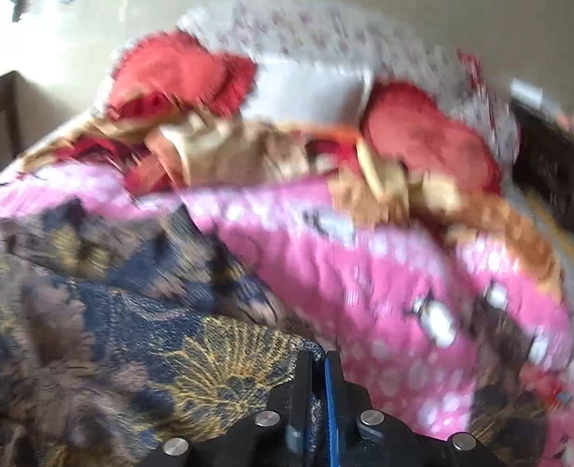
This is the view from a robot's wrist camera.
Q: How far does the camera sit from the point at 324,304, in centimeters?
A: 20.6
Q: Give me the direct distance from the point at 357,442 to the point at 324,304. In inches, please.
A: 5.8
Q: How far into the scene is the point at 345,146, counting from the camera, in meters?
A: 0.368
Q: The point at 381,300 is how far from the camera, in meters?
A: 0.217
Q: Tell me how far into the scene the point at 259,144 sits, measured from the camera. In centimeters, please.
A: 32.9
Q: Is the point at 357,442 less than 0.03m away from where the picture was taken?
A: no
